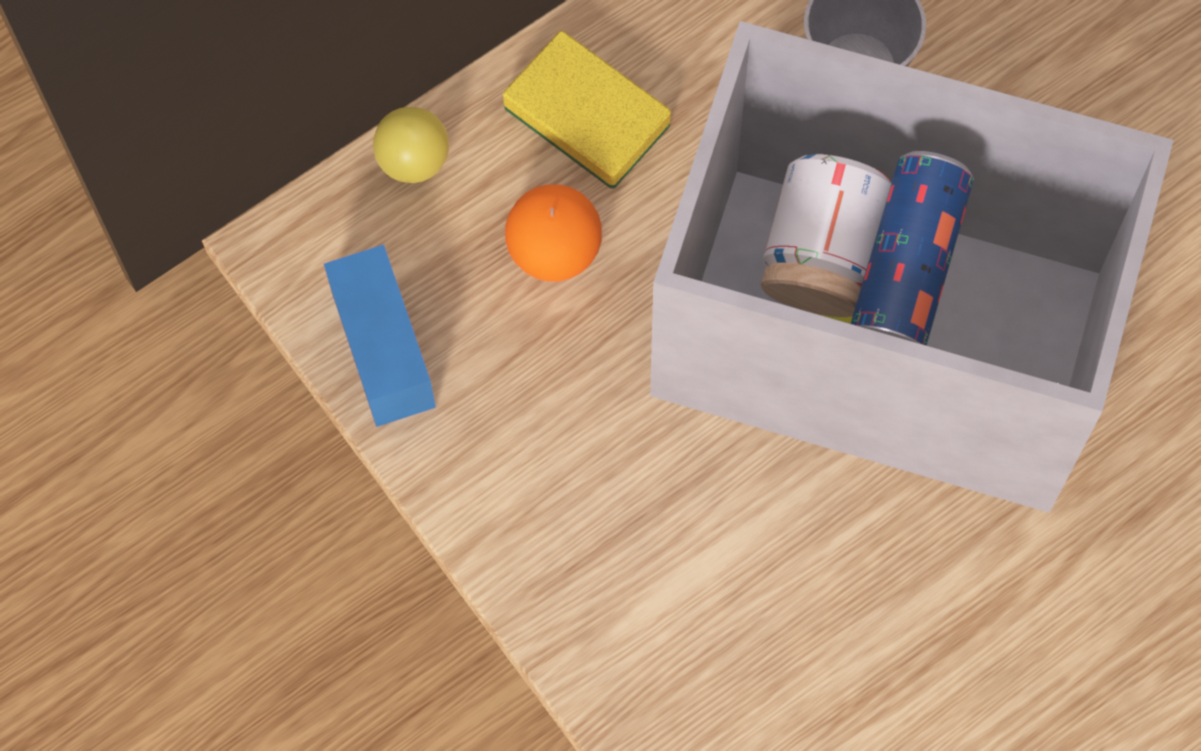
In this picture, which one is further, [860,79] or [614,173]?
[614,173]

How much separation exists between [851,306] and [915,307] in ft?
0.190

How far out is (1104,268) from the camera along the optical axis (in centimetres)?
188.7

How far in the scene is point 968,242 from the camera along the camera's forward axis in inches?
76.40

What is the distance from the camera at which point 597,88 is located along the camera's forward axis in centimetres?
196.1

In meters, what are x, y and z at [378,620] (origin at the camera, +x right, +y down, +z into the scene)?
(-0.217, 0.239, 2.550)

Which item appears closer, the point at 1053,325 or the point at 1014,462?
the point at 1014,462

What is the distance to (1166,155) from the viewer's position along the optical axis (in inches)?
67.94

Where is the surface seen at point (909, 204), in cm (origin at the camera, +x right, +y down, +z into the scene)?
(20.7, -11.5, 174.6)

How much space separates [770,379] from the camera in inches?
70.71

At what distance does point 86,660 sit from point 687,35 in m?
0.947

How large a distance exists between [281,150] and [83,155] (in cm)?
28.9

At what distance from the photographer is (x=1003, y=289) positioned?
1.927 m

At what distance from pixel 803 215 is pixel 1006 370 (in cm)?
18.5

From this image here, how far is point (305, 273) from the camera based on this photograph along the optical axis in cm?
194.0

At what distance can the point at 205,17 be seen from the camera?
7.586ft

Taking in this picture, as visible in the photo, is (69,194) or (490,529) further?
(69,194)
